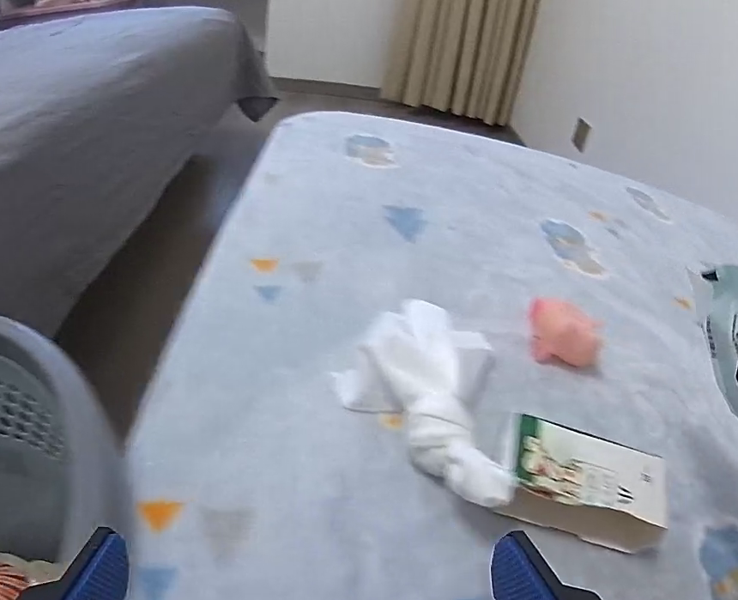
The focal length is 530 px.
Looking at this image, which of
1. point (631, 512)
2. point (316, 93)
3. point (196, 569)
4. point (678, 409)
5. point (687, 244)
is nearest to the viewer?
point (196, 569)

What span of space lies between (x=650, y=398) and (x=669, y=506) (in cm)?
7.9

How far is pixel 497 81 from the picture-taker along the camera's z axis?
6.634 ft

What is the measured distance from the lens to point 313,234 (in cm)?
36.1

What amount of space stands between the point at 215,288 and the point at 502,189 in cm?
30.9

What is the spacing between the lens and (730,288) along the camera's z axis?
190 mm

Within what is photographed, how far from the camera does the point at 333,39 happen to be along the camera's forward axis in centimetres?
208.4

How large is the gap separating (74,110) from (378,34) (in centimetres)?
177.1

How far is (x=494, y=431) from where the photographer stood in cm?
24.7

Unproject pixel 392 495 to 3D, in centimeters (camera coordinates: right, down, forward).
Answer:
(1.1, 8.0, 20.8)

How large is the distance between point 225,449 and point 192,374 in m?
0.048

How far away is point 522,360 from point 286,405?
14.0cm

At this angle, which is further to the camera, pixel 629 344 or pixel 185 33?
pixel 185 33

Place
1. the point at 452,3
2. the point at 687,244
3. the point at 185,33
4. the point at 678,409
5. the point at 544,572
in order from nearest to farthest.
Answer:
the point at 544,572 < the point at 678,409 < the point at 687,244 < the point at 185,33 < the point at 452,3

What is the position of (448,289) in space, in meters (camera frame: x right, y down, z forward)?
(0.051, -0.007, 0.335)

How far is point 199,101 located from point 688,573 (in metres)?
1.123

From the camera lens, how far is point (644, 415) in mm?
277

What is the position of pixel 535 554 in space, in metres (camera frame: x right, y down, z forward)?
(0.037, 0.052, 0.098)

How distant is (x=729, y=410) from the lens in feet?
0.980

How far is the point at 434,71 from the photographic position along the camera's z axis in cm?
203.4

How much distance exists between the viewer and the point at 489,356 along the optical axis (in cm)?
27.1

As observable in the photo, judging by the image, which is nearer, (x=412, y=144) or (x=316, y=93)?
(x=412, y=144)

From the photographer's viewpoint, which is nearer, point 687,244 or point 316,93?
point 687,244
